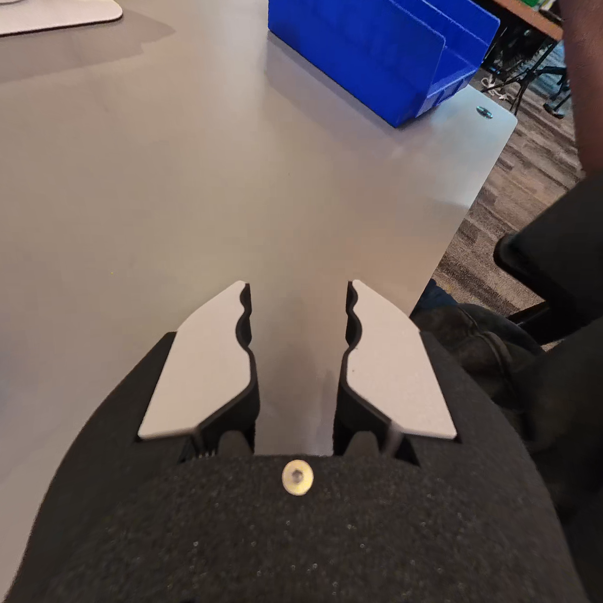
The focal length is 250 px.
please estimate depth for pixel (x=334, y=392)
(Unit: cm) 18.8 cm.
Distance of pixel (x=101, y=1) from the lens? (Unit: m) 0.314 m.
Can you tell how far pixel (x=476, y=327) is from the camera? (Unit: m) 0.371 m.
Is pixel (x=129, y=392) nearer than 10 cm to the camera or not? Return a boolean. True
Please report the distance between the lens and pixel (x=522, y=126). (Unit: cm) 235.9 cm.
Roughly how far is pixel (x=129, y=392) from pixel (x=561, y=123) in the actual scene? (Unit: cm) 421.8 cm.
